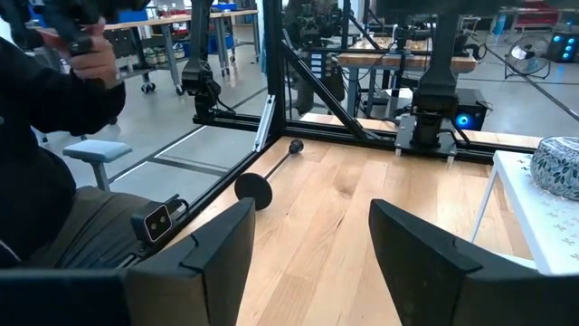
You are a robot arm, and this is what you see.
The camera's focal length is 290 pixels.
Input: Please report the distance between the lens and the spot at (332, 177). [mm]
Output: I'd estimate 582 mm.
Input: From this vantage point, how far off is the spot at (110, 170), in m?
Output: I'd say 2.289 m.
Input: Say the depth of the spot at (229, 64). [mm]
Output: Maybe 5084 mm.
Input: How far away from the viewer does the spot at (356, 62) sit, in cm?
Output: That's 181.3 cm.
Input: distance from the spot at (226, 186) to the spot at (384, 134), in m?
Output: About 0.397 m apart.
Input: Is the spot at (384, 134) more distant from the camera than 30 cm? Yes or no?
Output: yes
